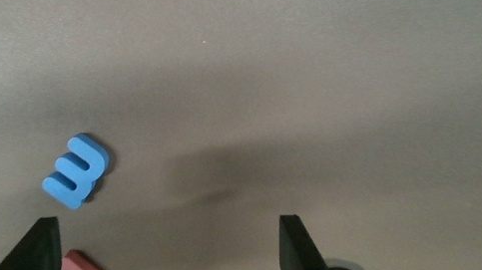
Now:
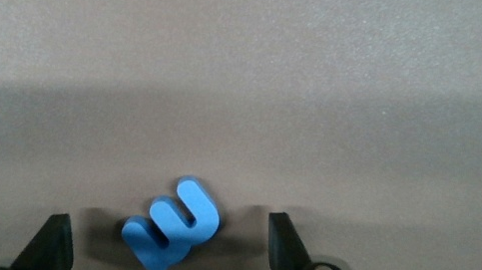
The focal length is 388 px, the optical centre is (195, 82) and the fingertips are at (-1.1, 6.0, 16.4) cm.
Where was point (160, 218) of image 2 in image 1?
[64, 169]
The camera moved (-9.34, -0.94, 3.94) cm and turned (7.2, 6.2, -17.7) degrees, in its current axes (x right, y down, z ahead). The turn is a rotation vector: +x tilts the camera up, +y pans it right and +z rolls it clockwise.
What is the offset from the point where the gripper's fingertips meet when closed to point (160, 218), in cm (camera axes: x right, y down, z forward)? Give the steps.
Match in image 1: (64, 169)
Lens distortion: small
Without the rotation = (64, 169) rotated by (-7.2, -6.2, 17.7) degrees = (-19, 172)
Disparity in x = -19 - 160 = -179 px
Pixels from centre = -19 - 195 = -214 px
Depth = (focal length * move right - pixels from centre * move ahead) / disparity = (388 * (-9.34) - (-214) * 3.94) / (-179) = (-3623.92 - (-843.16)) / (-179) = -2780.76 / (-179) = 15.5 cm
Right of the camera = (x - centre x) * depth / focal length = (160 - 195) * 15.5 / 388 = -1.4 cm
Down from the camera = (y - centre y) * depth / focal length = (218 - 82) * 15.5 / 388 = 5.4 cm
From the fingertips = (right, down, depth) - fingertips = (-1.4, 5.4, 15.5) - (-1.1, 6.0, 16.4) = (-0.3, -0.6, -0.9) cm
Would the fingertips close on that exact spot? yes
